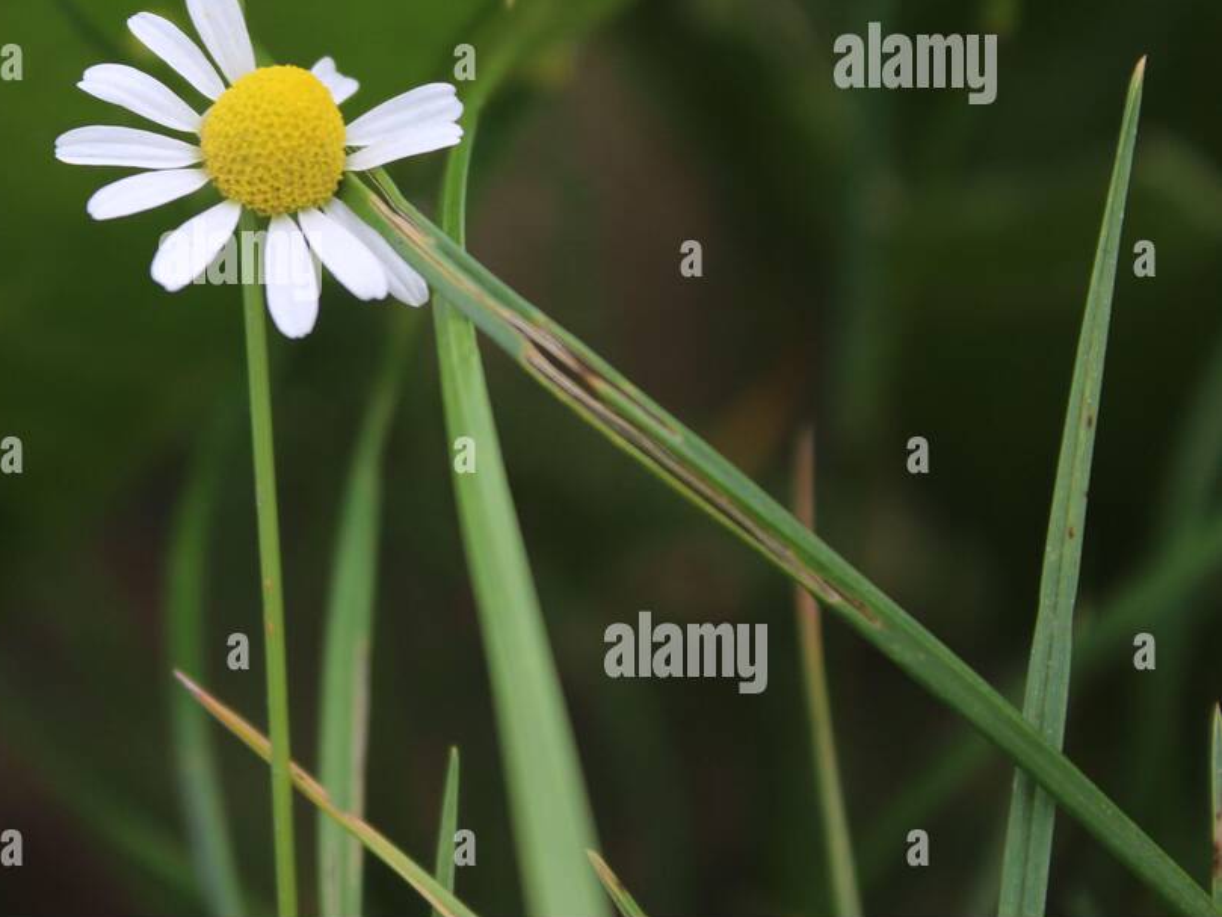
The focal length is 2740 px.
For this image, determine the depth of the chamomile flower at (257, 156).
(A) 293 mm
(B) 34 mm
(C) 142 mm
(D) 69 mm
(C)
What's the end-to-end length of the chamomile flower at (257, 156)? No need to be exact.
21 mm
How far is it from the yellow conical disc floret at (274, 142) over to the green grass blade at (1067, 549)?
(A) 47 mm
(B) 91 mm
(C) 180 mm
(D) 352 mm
(A)
